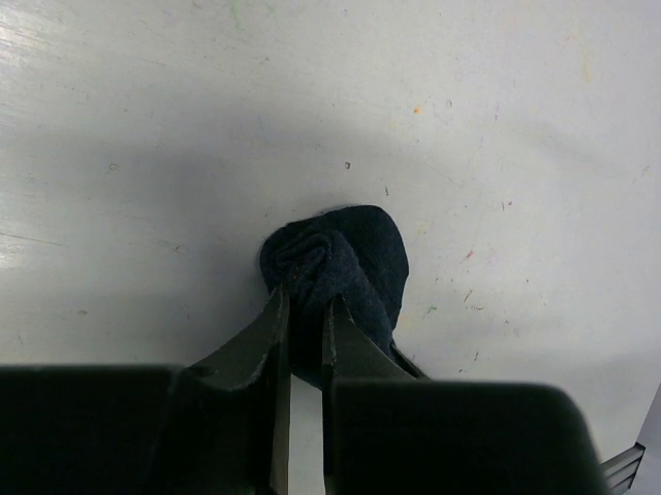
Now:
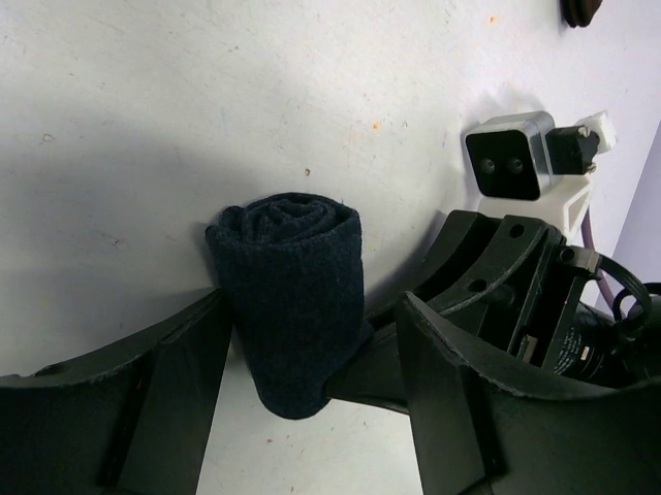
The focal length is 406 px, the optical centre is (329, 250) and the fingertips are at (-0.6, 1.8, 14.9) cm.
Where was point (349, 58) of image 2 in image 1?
[382, 46]
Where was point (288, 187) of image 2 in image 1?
[329, 182]
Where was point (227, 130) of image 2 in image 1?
[265, 136]
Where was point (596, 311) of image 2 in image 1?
out of view
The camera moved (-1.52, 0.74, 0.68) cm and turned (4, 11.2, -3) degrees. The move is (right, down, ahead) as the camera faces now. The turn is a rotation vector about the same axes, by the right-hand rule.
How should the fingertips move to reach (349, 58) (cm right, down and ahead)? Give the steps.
Same point in image 1: (382, 46)
Lens distortion: small
Without the rotation = (382, 46) rotated by (-4, -11.2, 3) degrees = (311, 83)
Disparity in x = 311 - 349 = -38 px
Pixels from centre = 311 - 329 = -18 px
Depth = (focal length * move right - pixels from centre * move ahead) / disparity = (406 * (-1.52) - (-18) * 0.68) / (-38) = (-617.12 - (-12.24)) / (-38) = -604.88 / (-38) = 15.9 cm
Right of the camera = (x - centre x) * depth / focal length = (349 - 329) * 15.9 / 406 = 0.8 cm
Down from the camera = (y - centre y) * depth / focal length = (58 - 250) * 15.9 / 406 = -7.5 cm
Offset = (right, down, depth) - fingertips = (0.8, -7.5, 15.9) - (-0.6, 1.8, 14.9) = (1.4, -9.3, 1.0) cm
Would the fingertips close on that exact spot? no
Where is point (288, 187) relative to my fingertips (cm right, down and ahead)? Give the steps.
Same point in image 1: (329, 182)
Lens distortion: small
Without the rotation = (329, 182) rotated by (-4, -11.2, 3) degrees = (252, 208)
Disparity in x = 252 - 288 = -36 px
Pixels from centre = 252 - 329 = -77 px
Depth = (focal length * move right - pixels from centre * move ahead) / disparity = (406 * (-1.52) - (-77) * 0.68) / (-36) = (-617.12 - (-52.36)) / (-36) = -564.76 / (-36) = 15.7 cm
Right of the camera = (x - centre x) * depth / focal length = (288 - 329) * 15.7 / 406 = -1.6 cm
Down from the camera = (y - centre y) * depth / focal length = (187 - 250) * 15.7 / 406 = -2.4 cm
Offset = (right, down, depth) - fingertips = (-1.6, -2.4, 15.7) - (-0.6, 1.8, 14.9) = (-1.0, -4.2, 0.8) cm
Would the fingertips close on that exact spot? no
